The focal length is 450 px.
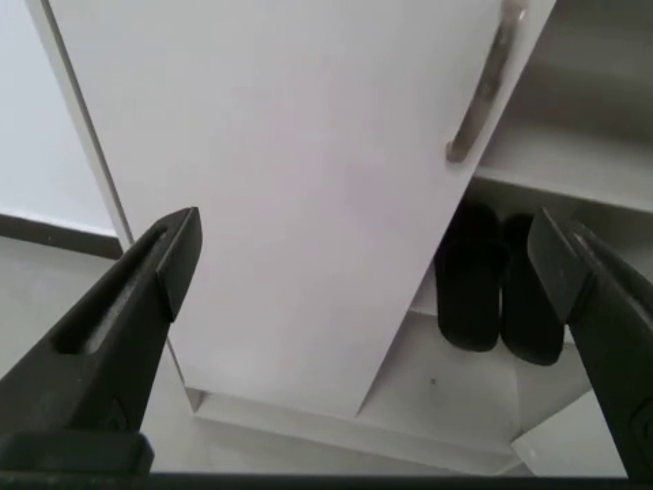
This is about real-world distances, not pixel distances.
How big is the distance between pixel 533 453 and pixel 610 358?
57.7cm

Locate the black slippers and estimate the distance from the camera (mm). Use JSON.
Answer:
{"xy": [495, 294], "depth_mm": 453}

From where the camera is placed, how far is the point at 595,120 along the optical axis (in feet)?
1.345

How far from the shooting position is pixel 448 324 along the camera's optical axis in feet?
1.437

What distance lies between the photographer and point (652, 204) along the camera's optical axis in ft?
1.158

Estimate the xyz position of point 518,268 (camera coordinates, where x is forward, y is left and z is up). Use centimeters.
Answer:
(46.6, -20.5, -2.5)

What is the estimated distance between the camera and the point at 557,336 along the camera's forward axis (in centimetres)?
42.0

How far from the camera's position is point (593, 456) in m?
0.478

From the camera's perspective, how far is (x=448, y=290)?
1.490 feet

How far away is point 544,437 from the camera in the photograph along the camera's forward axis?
550 mm

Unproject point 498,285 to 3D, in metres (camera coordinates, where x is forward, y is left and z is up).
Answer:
(0.460, -0.180, -0.042)

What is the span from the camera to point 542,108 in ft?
1.376
